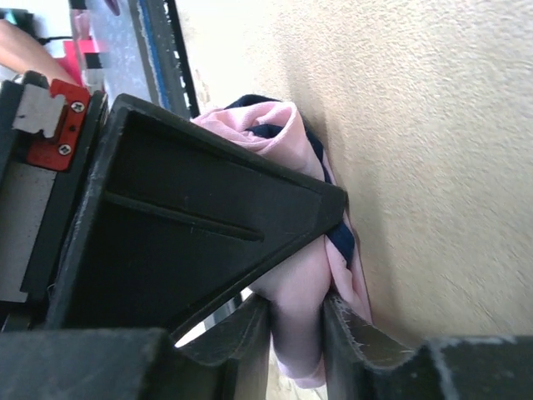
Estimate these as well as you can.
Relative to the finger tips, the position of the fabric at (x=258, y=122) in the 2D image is higher.
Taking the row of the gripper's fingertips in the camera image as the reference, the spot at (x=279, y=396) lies below it.
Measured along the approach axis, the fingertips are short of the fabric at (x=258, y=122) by 0.031 meters.
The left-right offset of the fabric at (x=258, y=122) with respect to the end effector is 0.013 meters left.
